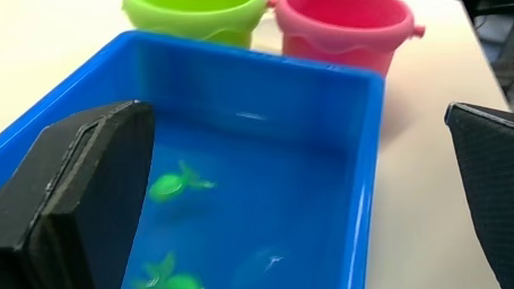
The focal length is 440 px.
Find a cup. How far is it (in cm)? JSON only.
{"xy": [356, 31], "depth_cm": 34.3}
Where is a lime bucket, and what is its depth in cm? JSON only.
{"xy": [225, 11], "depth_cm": 34.8}
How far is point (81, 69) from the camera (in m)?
0.29
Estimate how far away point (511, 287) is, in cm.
7.7
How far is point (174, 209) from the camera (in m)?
0.27
